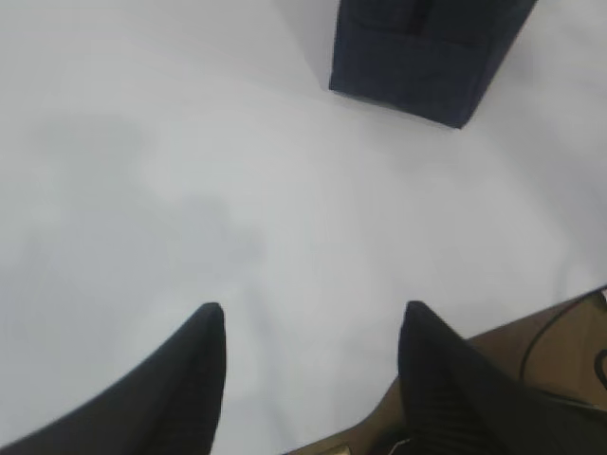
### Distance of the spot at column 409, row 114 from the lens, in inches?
16.2

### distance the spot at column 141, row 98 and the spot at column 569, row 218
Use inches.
14.7

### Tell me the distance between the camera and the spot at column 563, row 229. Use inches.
14.5

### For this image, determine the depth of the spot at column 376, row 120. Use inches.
16.1

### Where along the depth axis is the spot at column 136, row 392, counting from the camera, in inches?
3.0

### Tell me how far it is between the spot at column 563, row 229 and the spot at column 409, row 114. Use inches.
6.1

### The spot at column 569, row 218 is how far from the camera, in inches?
14.6

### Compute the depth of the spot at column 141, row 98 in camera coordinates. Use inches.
16.6

